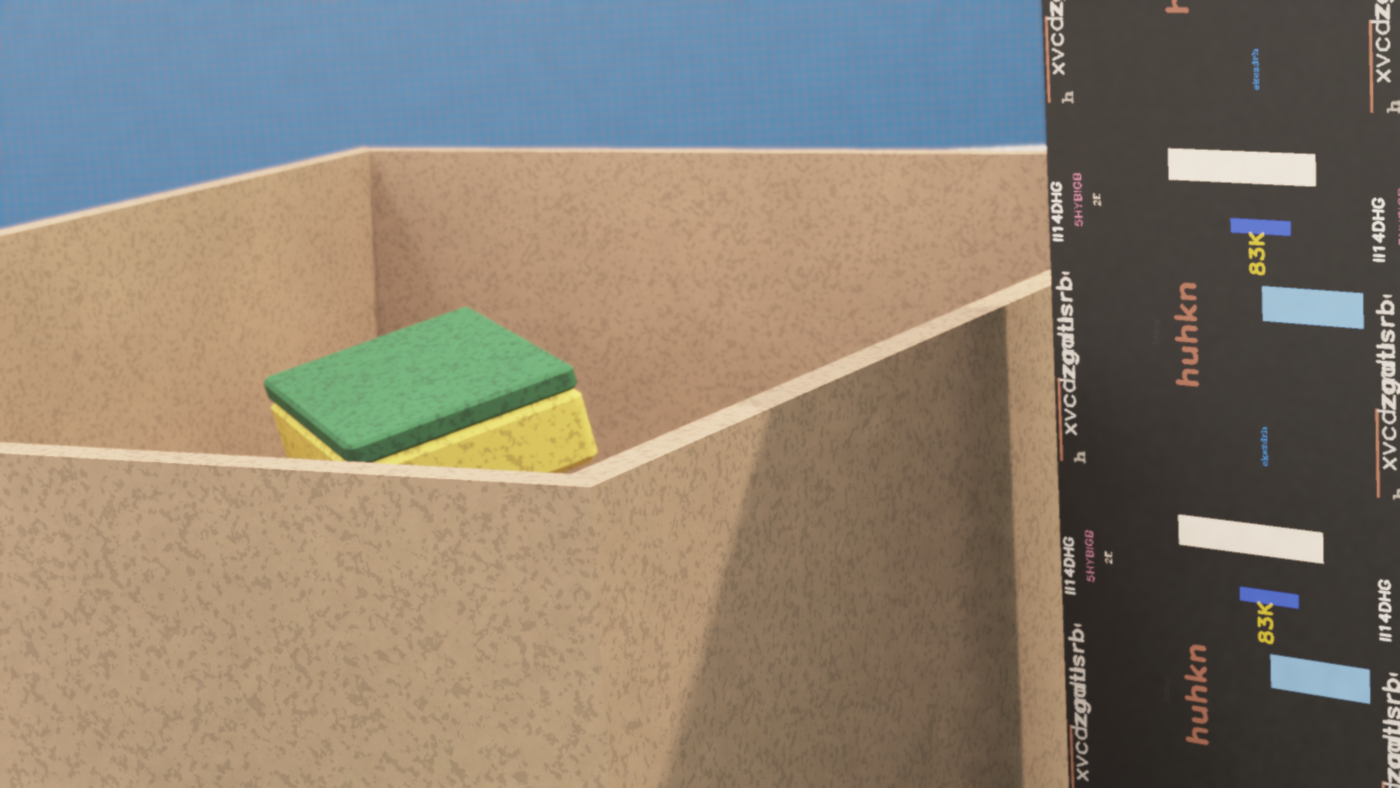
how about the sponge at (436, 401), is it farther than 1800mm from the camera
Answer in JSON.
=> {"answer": false}
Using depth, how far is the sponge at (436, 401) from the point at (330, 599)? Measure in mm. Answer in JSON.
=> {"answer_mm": 280}
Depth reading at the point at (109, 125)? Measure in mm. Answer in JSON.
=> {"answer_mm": 4046}
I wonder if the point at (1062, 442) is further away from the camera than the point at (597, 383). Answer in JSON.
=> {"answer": false}
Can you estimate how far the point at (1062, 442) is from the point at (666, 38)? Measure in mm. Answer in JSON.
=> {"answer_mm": 3420}
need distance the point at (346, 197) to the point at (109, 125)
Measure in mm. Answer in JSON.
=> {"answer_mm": 3156}
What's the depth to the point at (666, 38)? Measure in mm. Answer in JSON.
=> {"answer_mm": 3991}
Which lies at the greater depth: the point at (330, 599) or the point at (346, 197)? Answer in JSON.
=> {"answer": "point at (346, 197)"}
